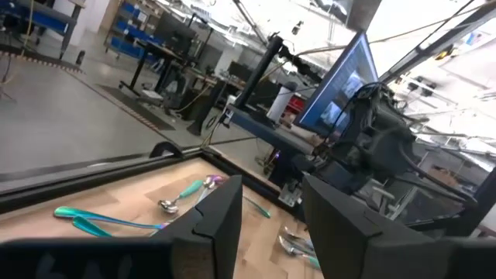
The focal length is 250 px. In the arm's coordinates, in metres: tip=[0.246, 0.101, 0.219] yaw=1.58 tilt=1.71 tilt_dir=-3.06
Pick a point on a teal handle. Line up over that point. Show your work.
Teal handle: at (81, 223)
Where the gripper would land: below the picture
Error right in the picture ~ -0.150 m
Error up in the picture ~ 0.201 m
Picture right, in the arm's axes = (cos(yaw), sin(yaw)) = (cos(1.58), sin(1.58)) = (-0.009, 1.000)
Picture up, in the arm's axes = (-sin(yaw), cos(yaw)) = (-1.000, -0.009)
Move = error right * picture right + error up * picture up = -0.150 * (-0.009, 1.000) + 0.201 * (-1.000, -0.009) = (-0.200, -0.152) m
Target = tip + move = (0.246, 0.101) + (-0.200, -0.152) = (0.046, -0.051) m
Distance to move = sqrt((-0.200)**2 + (-0.152)**2) = 0.251 m
Lined up already (within 0.02 m)? 0.251 >= 0.02, so no
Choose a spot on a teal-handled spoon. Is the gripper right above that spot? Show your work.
Teal-handled spoon: at (64, 212)
Where the gripper would land: below the picture
Error right in the picture ~ -0.180 m
Error up in the picture ~ 0.210 m
Picture right, in the arm's axes = (cos(yaw), sin(yaw)) = (cos(1.58), sin(1.58)) = (-0.009, 1.000)
Picture up, in the arm's axes = (-sin(yaw), cos(yaw)) = (-1.000, -0.009)
Move = error right * picture right + error up * picture up = -0.180 * (-0.009, 1.000) + 0.210 * (-1.000, -0.009) = (-0.208, -0.182) m
Target = tip + move = (0.246, 0.101) + (-0.208, -0.182) = (0.038, -0.081) m
Distance to move = sqrt((-0.208)**2 + (-0.182)**2) = 0.276 m
Lined up (within 0.02 m)? 0.276 >= 0.02, so no
